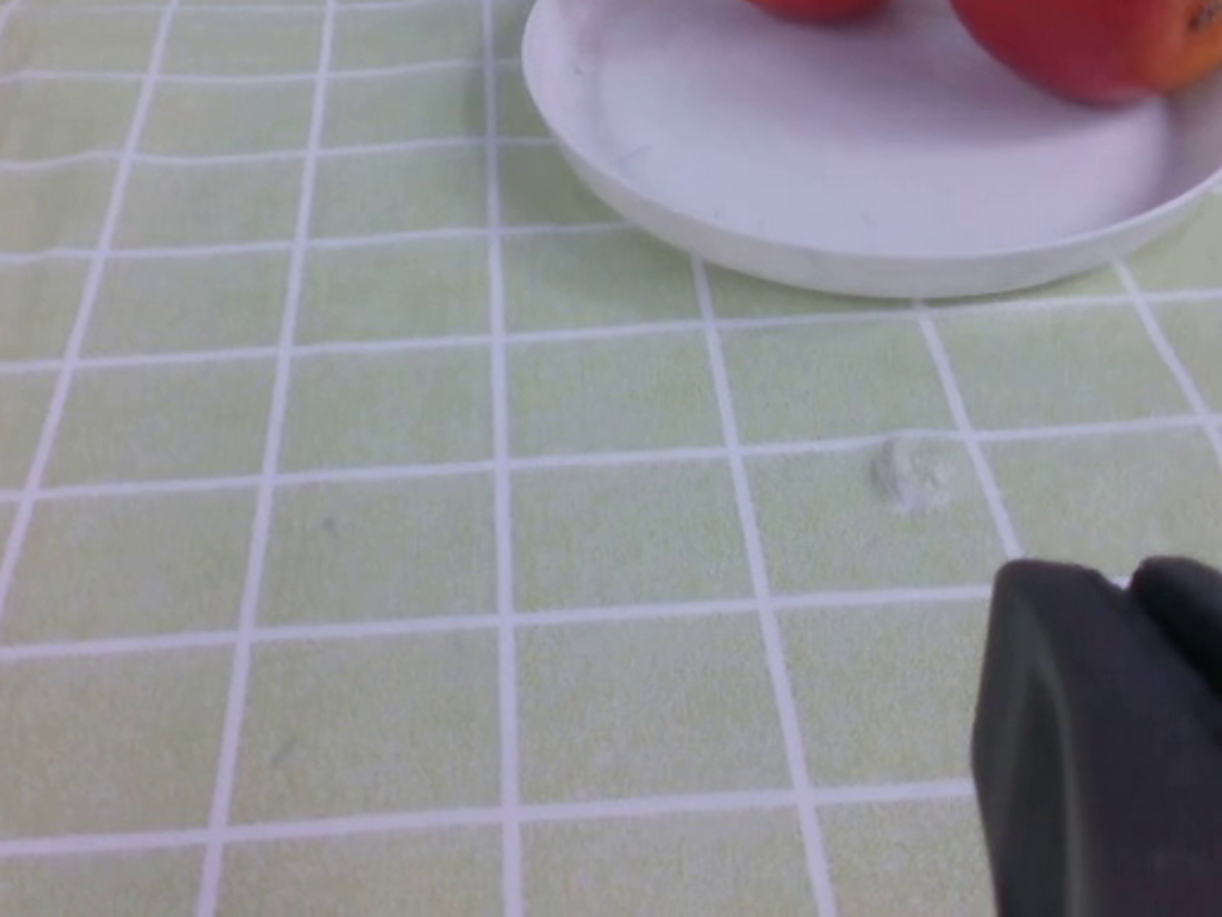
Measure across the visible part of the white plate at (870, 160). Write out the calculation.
Physical size ~ 16.7 cm
Opposite edges: (523, 49), (1194, 202)
Size in pixels = sqrt((1194 - 523)**2 + (202 - 49)**2) = 688 px
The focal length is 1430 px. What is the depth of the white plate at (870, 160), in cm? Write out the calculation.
Depth = focal length * physical size / size in pixels = 1430 * 16.7 / 688 = 34.7 cm
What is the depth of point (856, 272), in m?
0.318
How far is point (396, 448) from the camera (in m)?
0.301
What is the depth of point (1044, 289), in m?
0.328
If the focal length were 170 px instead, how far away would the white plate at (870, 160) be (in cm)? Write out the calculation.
Depth = focal length * physical size / size in pixels = 170 * 16.7 / 688 = 4.1 cm
